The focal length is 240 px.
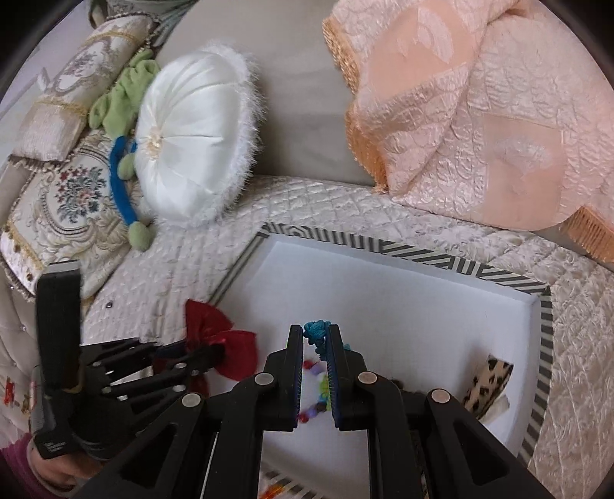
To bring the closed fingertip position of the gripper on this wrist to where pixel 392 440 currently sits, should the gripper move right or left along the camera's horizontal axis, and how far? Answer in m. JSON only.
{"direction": "right", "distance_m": 0.021}

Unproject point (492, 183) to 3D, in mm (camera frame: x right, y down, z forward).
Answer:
(213, -103, 199)

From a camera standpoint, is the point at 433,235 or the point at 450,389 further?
the point at 433,235

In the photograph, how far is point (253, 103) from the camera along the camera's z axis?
0.289 m

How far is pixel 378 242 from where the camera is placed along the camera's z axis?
0.730 ft

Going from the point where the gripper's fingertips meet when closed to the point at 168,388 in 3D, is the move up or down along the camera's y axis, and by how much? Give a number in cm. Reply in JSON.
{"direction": "down", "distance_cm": 4.0}

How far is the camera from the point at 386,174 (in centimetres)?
30.6

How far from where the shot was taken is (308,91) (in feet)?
0.943

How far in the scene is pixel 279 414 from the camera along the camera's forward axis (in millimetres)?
66

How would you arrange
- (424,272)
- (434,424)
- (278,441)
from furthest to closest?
(424,272) → (278,441) → (434,424)

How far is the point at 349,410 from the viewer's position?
6.7 centimetres

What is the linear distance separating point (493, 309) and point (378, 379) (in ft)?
0.594

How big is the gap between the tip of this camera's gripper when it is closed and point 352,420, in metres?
0.066

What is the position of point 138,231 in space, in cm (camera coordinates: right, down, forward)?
(-38.2, -9.2, 42.4)

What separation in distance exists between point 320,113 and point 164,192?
11.97 inches

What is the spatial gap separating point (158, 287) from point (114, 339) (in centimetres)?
14.3

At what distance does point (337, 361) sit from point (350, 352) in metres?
0.010

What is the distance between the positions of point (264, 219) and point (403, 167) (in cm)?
22.0

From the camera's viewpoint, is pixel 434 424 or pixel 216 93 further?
pixel 216 93

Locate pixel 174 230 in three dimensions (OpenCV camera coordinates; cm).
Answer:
(-29.1, -9.2, 44.5)

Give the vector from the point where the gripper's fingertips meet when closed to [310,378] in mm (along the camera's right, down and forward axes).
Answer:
(0, 58, 66)

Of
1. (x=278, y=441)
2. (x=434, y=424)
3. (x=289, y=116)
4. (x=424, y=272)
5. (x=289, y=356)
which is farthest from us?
(x=289, y=116)

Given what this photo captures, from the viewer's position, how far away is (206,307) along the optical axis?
0.653ft

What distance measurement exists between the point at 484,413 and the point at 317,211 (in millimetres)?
321

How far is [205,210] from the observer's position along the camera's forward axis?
0.367 meters

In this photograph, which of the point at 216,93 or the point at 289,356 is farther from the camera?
the point at 216,93

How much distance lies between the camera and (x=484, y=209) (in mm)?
221
